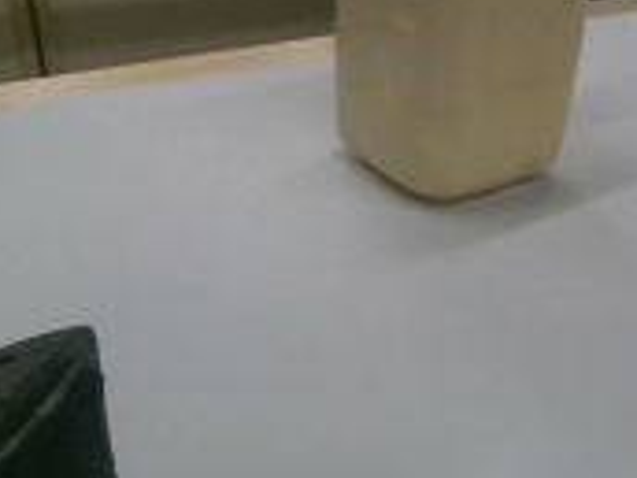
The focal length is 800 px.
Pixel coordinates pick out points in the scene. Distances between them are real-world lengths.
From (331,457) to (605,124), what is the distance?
0.277 metres

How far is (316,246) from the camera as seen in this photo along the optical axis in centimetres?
29.8

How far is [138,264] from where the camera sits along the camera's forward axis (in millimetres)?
286

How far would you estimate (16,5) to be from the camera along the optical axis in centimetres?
142.6

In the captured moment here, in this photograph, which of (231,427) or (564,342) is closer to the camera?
(231,427)

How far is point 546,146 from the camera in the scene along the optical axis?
33.2 centimetres

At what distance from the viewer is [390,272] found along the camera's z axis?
28.3 cm

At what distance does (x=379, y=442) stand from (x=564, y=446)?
50 millimetres

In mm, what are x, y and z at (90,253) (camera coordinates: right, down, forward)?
(-79, 6, 293)

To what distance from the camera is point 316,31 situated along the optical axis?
1.779 metres

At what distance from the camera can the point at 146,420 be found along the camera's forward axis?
218mm

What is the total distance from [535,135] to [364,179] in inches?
2.90

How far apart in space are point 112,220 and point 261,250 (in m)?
0.061

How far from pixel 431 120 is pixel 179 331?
0.124 meters

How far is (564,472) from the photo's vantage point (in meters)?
0.200

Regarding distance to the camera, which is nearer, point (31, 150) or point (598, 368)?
point (598, 368)

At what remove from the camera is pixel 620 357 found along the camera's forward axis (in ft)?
0.791

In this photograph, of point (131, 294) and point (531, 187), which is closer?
point (131, 294)

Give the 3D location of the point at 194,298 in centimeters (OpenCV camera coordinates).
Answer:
(-4.0, 2.0, 26.9)

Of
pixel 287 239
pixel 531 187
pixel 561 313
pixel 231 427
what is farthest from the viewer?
pixel 531 187

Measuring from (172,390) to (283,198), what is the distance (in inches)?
4.76

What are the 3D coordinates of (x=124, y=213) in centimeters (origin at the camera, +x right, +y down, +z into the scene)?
(-7.3, -0.9, 31.8)

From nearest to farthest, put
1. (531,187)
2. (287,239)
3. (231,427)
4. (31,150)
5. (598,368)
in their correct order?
(231,427), (598,368), (287,239), (531,187), (31,150)
